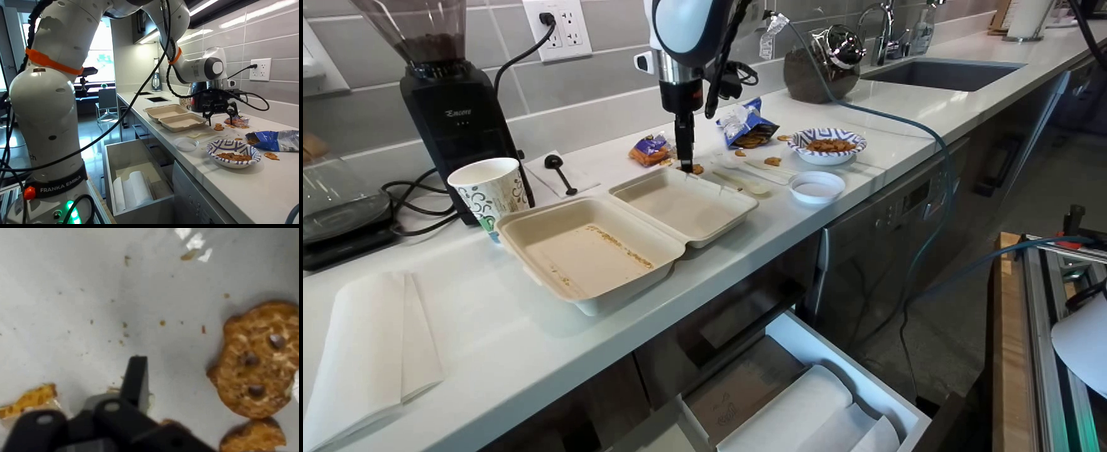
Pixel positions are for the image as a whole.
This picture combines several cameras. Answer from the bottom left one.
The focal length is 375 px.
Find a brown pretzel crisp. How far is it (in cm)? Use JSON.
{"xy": [266, 359], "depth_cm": 16.8}
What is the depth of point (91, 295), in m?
0.172
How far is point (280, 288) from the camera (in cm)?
16.1
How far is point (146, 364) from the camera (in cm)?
14.6
